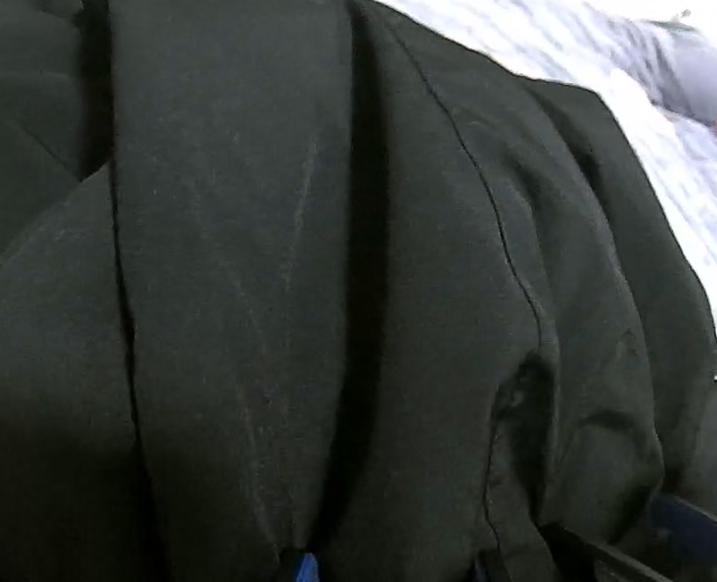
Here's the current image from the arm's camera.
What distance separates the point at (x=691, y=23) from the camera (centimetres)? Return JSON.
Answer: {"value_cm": 87.9}
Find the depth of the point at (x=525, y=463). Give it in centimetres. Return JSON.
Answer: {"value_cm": 12.9}
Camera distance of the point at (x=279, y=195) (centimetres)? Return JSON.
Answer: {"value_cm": 12.0}
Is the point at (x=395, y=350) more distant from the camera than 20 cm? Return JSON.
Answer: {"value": false}
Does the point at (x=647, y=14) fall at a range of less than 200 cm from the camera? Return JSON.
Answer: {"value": true}
